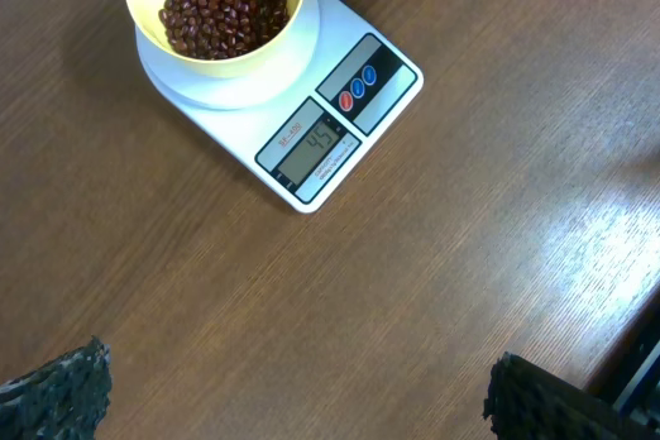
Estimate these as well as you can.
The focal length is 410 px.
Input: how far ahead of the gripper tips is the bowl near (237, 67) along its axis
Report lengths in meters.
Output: 0.223
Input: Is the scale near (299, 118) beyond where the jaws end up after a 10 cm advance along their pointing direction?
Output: yes
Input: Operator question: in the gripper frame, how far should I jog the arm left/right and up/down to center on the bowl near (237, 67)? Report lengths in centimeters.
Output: left by 4.6, up by 4.8
